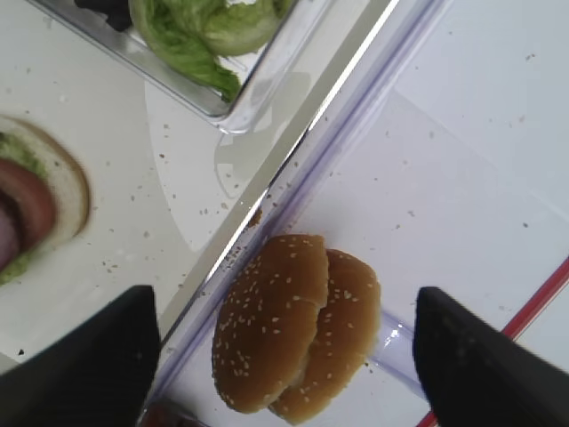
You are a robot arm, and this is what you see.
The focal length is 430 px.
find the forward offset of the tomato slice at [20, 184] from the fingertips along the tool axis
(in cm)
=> About 12.4 cm.
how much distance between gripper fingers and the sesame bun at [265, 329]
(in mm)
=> 72 mm from the fingertips.
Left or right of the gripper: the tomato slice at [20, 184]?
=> I'd say left.
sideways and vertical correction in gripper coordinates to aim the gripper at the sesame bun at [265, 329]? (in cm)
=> The gripper should go 0.9 cm to the left and 4.6 cm down.
